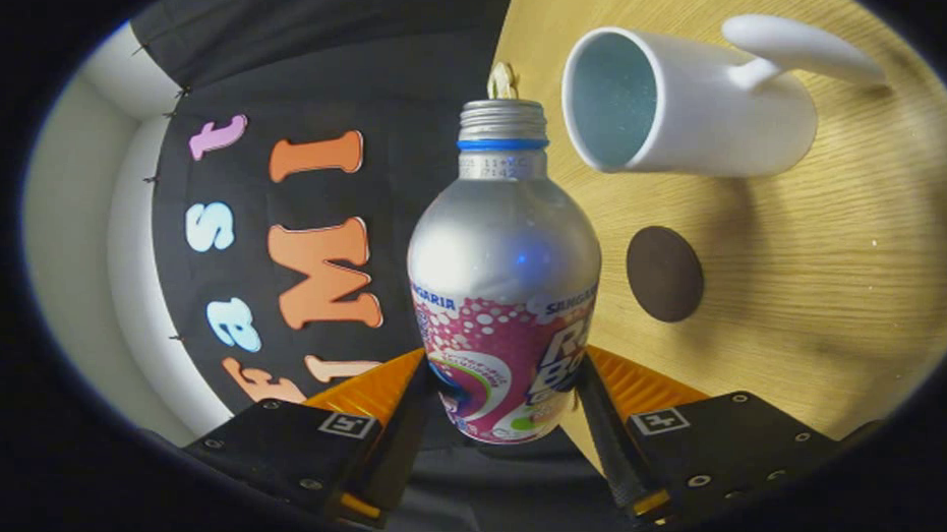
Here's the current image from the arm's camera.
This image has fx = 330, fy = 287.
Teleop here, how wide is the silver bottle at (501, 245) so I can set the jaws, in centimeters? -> approximately 5.8 centimeters
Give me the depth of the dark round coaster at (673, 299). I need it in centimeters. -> approximately 17.6 centimeters
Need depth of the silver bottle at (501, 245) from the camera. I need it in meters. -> approximately 0.086 meters
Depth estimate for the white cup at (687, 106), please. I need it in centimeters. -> approximately 7.3 centimeters
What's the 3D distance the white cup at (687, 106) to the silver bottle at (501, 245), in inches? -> approximately 2.7 inches
